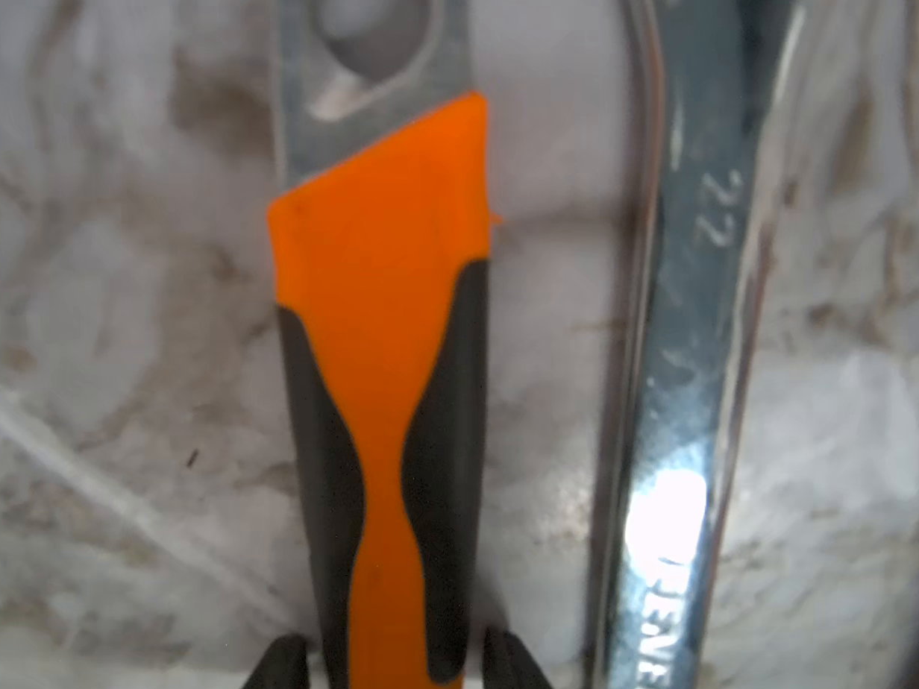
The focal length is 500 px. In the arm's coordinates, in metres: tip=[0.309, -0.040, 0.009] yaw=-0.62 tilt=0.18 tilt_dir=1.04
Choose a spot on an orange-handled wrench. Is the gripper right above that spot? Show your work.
Orange-handled wrench: at (381, 344)
Where the gripper would land: (400, 658)
Error right in the picture ≈ -0.002 m
Error up in the picture ≈ 0.061 m
Picture right, in the arm's axes = (cos(yaw), sin(yaw)) = (cos(-0.62), sin(-0.62)) = (0.814, -0.581)
Picture up, in the arm's axes = (-sin(yaw), cos(yaw)) = (0.581, 0.814)
Move = error right × picture right + error up × picture up = -0.002 × (0.814, -0.581) + 0.061 × (0.581, 0.814) = (0.034, 0.051) m
Goal = tip + move = (0.309, -0.040) + (0.034, 0.051) = (0.343, 0.011) m
Distance to move = √(0.034² + 0.051²) = 0.061 m
Lined up (within 0.02 m)? 0.061 ≥ 0.02, so no
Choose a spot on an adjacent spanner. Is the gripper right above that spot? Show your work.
Adjacent spanner: at (676, 376)
Where the gripper would land: (400, 658)
Error right in the picture ≈ 0.040 m
Error up in the picture ≈ 0.054 m
Picture right, in the arm's axes = (cos(yaw), sin(yaw)) = (cos(-0.62), sin(-0.62)) = (0.814, -0.581)
Picture up, in the arm's axes = (-sin(yaw), cos(yaw)) = (0.581, 0.814)
Move = error right × picture right + error up × picture up = 0.040 × (0.814, -0.581) + 0.054 × (0.581, 0.814) = (0.064, 0.021) m
Goal = tip + move = (0.309, -0.040) + (0.064, 0.021) = (0.373, -0.019) m
Distance to move = √(0.064² + 0.021²) = 0.067 m
Lined up (within 0.02 m)? 0.067 ≥ 0.02, so no
